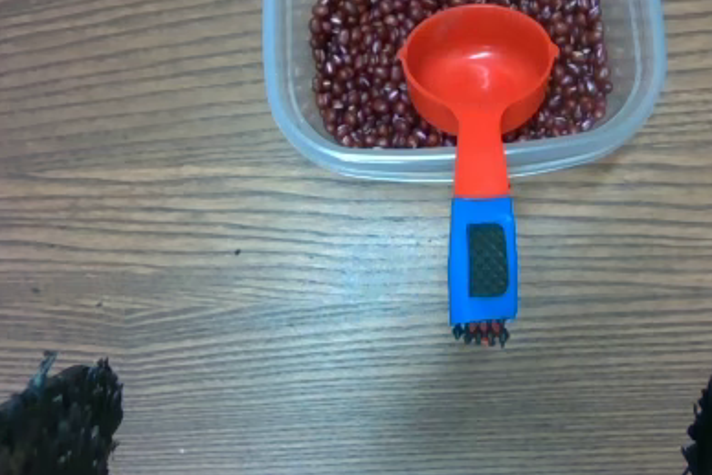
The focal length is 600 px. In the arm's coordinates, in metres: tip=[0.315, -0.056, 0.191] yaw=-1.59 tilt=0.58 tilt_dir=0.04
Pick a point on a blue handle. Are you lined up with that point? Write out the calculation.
Blue handle: pixel (481, 263)
Spot straight below the gripper: (431, 312)
Offset right in the image ≈ 0.018 m
Offset up in the image ≈ 0.023 m
Image right, in the arm's axes = (cos(yaw), sin(yaw)) = (cos(-1.59), sin(-1.59)) = (-0.019, -1.000)
Image up, in the arm's axes = (-sin(yaw), cos(yaw)) = (1.000, -0.019)
Move = offset right * image right + offset up * image up = 0.018 * (-0.019, -1.000) + 0.023 * (1.000, -0.019) = (0.023, -0.018) m
Target = tip + move = (0.315, -0.056) + (0.023, -0.018) = (0.338, -0.074) m
Distance to move = sqrt(0.023^2 + (-0.018)^2) = 0.029 m
Lined up (within 0.02 m)? 0.029 >= 0.02, so no
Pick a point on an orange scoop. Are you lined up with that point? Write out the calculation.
Orange scoop: pixel (478, 54)
Spot straight below the gripper: (431, 312)
Offset right in the image ≈ 0.023 m
Offset up in the image ≈ 0.122 m
Image right, in the arm's axes = (cos(yaw), sin(yaw)) = (cos(-1.59), sin(-1.59)) = (-0.019, -1.000)
Image up, in the arm's axes = (-sin(yaw), cos(yaw)) = (1.000, -0.019)
Move = offset right * image right + offset up * image up = 0.023 * (-0.019, -1.000) + 0.122 * (1.000, -0.019) = (0.122, -0.025) m
Target = tip + move = (0.315, -0.056) + (0.122, -0.025) = (0.437, -0.081) m
Distance to move = sqrt(0.122^2 + (-0.025)^2) = 0.125 m
Lined up (within 0.02 m)? 0.125 >= 0.02, so no
